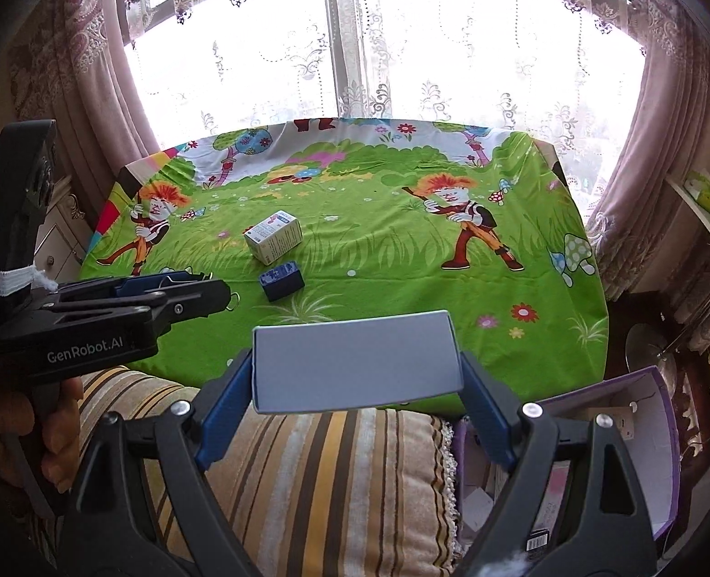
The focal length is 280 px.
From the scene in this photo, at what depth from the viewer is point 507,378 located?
0.781 ft

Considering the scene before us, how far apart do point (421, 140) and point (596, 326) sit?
52.2 cm

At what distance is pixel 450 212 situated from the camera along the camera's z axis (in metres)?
0.42

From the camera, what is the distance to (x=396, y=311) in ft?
1.00

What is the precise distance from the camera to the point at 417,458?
0.17m

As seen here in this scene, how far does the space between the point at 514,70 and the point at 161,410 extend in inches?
36.35

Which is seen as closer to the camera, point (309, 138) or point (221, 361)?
point (221, 361)

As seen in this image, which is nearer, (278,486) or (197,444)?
(197,444)

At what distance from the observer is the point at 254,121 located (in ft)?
2.23

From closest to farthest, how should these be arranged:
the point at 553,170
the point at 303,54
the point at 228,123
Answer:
1. the point at 553,170
2. the point at 303,54
3. the point at 228,123

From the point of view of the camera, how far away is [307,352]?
10.6cm

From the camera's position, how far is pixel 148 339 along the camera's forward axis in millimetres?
83

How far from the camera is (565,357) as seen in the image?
0.24 meters

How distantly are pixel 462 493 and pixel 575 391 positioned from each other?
15.4 centimetres

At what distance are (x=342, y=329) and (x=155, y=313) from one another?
8.0 cm

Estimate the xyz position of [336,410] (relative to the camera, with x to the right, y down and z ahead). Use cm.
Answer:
(-0.7, 4.6, 9.8)

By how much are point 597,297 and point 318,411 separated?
0.37m

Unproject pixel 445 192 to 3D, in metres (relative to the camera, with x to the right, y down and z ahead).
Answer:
(0.160, -0.168, 0.458)

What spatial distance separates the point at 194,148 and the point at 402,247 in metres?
0.65

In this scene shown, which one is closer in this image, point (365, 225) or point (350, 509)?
point (350, 509)

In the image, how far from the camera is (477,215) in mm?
410

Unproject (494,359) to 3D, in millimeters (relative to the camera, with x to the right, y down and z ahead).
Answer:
(140, 73, 253)

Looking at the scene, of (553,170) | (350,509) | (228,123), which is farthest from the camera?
(228,123)
